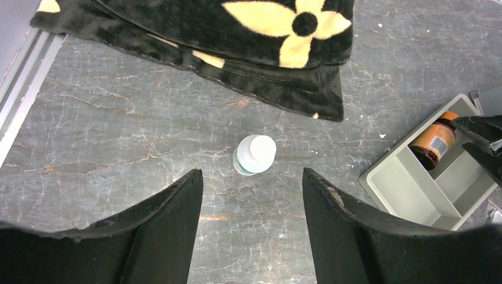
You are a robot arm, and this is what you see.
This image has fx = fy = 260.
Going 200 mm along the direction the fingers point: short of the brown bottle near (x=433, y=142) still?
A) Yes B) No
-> B
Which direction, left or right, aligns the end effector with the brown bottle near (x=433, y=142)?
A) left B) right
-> B
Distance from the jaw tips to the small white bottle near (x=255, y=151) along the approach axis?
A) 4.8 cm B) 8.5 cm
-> B
